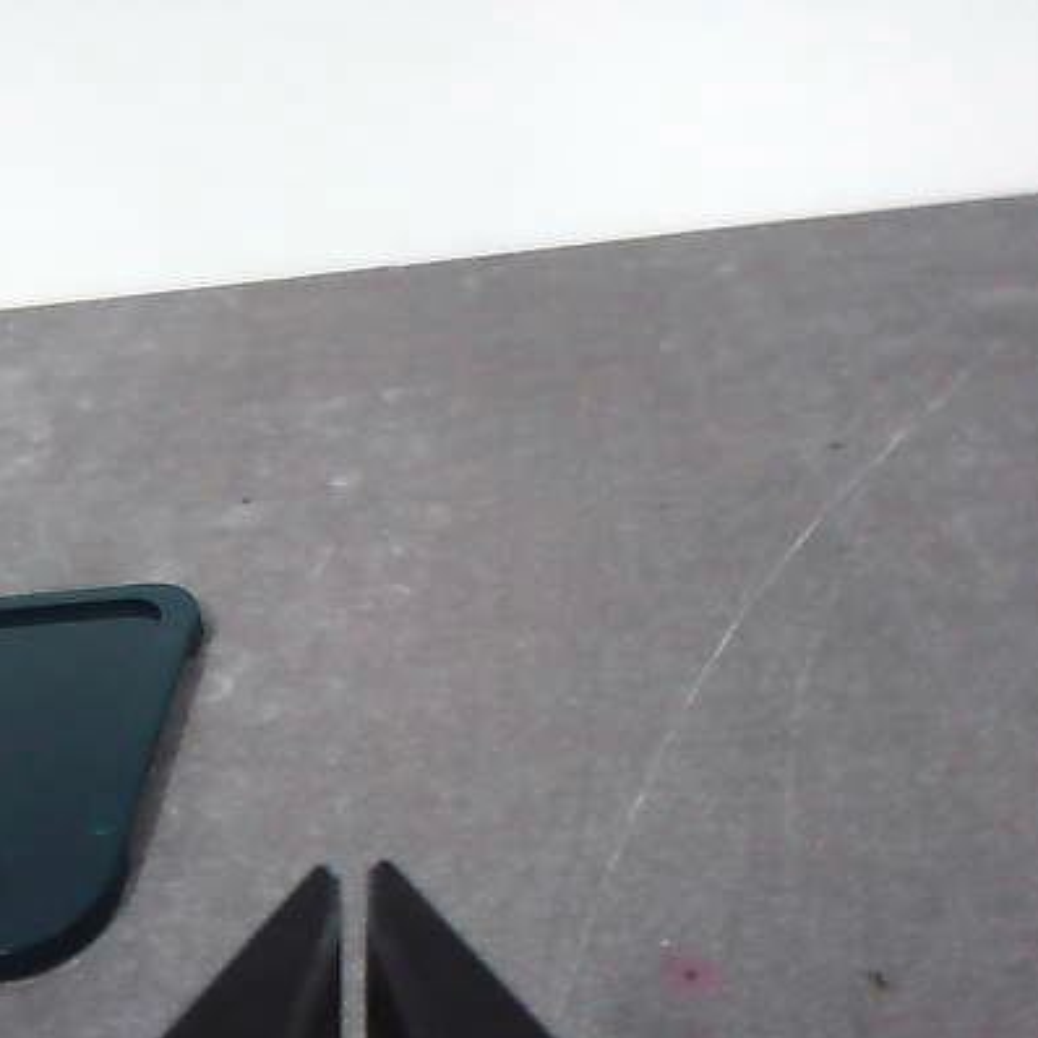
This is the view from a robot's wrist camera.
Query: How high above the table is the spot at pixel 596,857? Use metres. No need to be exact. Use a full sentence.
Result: The spot at pixel 596,857 is 0.00 meters above the table.
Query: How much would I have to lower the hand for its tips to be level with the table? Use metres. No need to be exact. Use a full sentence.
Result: The fingertips are 0.12 meters off the table.
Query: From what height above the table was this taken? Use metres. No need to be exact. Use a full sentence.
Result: The camera is 0.21 meters above the table.
